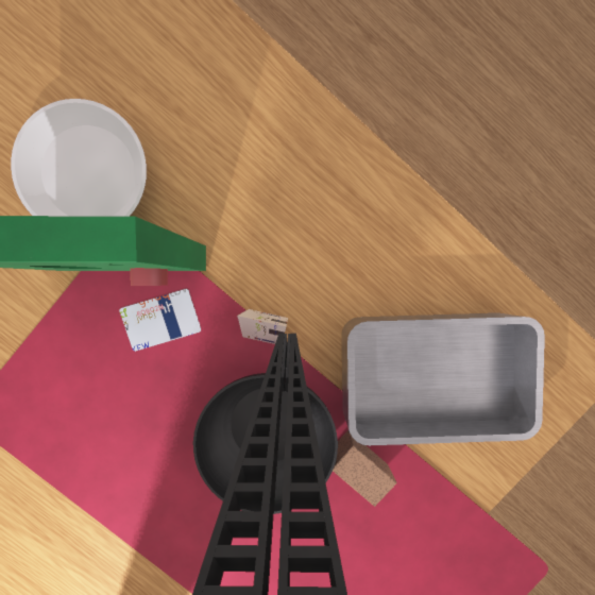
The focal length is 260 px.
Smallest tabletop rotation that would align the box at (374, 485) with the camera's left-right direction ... 42 deg
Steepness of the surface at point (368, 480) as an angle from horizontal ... 0 deg
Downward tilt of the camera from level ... 87 deg
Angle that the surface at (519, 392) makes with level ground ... 88 deg
